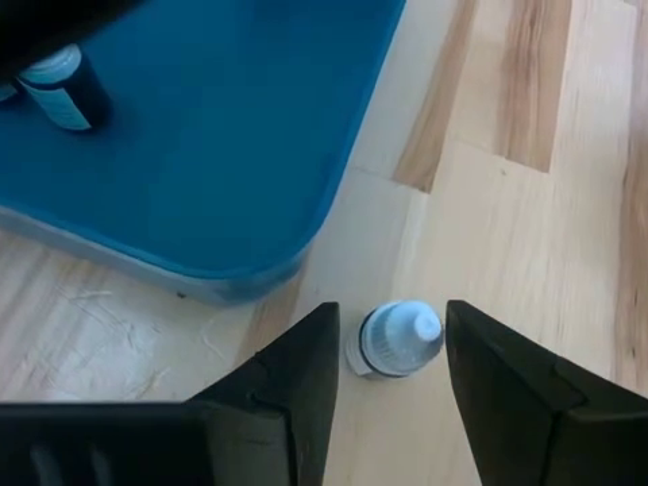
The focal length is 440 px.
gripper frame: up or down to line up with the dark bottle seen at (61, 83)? up
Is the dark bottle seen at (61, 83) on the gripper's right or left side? left
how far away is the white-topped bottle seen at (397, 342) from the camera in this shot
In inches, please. 4.2 inches
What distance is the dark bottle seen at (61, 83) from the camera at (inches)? 4.9 inches
